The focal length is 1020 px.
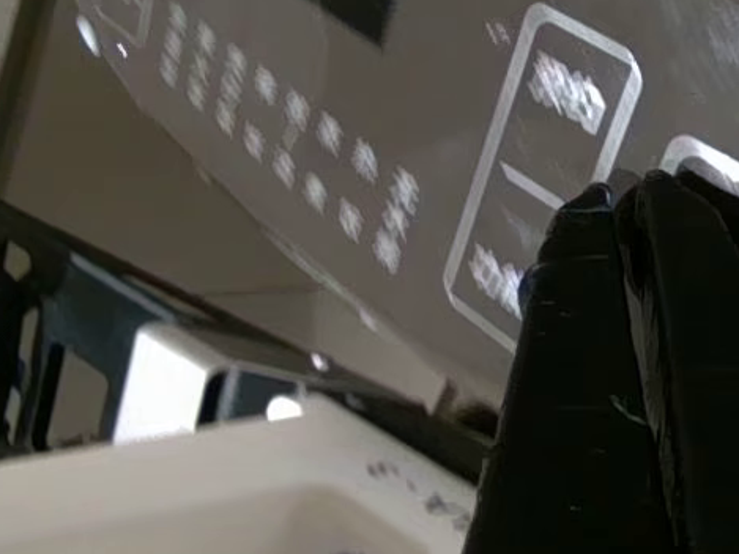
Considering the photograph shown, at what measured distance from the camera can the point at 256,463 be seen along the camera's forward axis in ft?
1.16

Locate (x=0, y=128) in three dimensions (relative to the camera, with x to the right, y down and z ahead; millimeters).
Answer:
(-244, -102, 753)

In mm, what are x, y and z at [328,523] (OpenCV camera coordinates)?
(-12, 80, 343)

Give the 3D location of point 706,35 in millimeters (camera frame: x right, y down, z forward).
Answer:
(43, -31, 126)

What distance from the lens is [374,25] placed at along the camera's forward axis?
174 millimetres

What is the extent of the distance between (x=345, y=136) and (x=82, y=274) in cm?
35.3

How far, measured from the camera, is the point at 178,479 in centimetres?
33.6

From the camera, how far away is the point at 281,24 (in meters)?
0.19

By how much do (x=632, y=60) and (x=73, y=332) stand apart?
41.5 cm

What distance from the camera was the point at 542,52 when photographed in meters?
0.15

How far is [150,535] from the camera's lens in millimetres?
311

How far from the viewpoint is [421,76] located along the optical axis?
16.8cm

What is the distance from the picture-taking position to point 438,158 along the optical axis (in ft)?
0.55

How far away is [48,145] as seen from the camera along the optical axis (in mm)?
753
